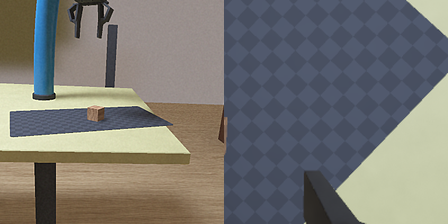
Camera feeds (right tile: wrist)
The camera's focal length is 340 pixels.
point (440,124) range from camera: 0.402 m
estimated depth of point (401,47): 0.387 m
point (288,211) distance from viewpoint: 0.368 m
